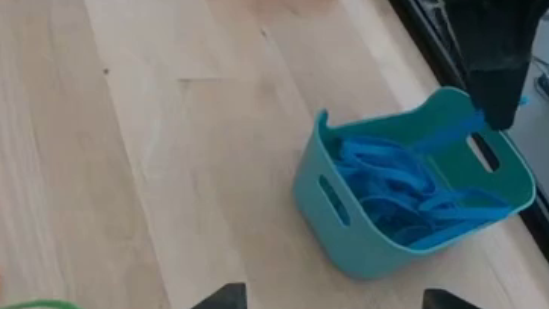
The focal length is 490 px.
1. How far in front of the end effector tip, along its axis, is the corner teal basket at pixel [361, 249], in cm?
15.5 centimeters
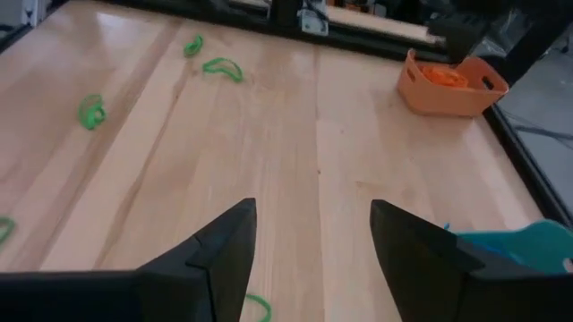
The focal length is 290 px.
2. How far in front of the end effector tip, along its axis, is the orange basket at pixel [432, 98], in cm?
34.4 centimeters
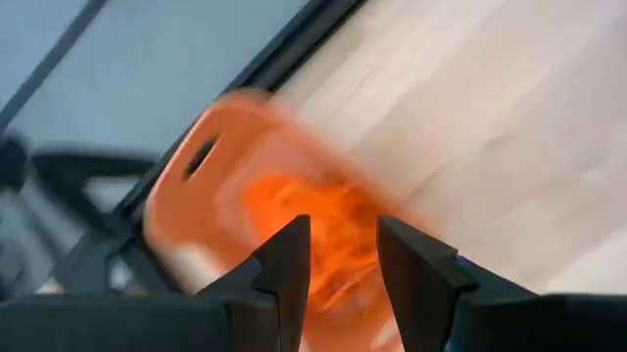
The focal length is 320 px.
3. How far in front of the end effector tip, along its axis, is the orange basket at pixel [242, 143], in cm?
10.8 centimeters
